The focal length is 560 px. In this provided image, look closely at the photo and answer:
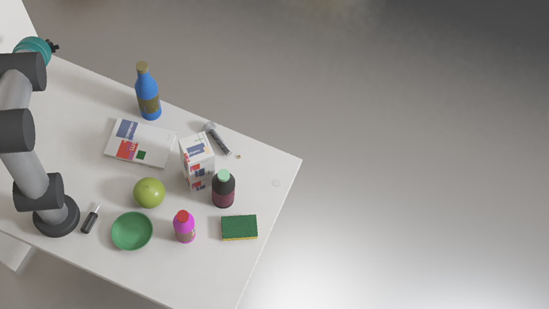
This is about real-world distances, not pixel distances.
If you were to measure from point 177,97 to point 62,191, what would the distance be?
4.022ft

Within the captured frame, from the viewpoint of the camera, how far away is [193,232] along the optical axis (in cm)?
142.8

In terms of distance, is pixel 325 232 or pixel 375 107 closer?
pixel 325 232

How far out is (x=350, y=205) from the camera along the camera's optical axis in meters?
2.359

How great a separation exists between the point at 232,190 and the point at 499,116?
5.524ft

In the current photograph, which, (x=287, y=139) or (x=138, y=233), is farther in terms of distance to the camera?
(x=287, y=139)

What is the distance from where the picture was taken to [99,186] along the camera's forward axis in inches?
59.73

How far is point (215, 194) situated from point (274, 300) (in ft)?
2.825

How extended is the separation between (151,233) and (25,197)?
323mm

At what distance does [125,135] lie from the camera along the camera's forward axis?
1.571m

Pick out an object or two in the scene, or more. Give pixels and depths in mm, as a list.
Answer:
- bottle (147, 93): 1493 mm
- bolt (217, 138): 1583 mm
- box (197, 160): 1373 mm

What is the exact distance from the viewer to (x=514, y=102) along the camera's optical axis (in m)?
2.669

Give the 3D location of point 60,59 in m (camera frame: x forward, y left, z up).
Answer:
(1.683, 0.641, 0.285)

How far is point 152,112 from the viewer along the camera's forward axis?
5.182 feet

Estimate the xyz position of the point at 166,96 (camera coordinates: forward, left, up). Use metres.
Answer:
(2.511, 0.481, 0.259)

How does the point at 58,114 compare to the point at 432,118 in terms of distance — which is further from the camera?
the point at 432,118

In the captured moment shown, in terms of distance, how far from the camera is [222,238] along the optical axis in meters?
1.464

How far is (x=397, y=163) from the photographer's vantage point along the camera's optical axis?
97.14 inches
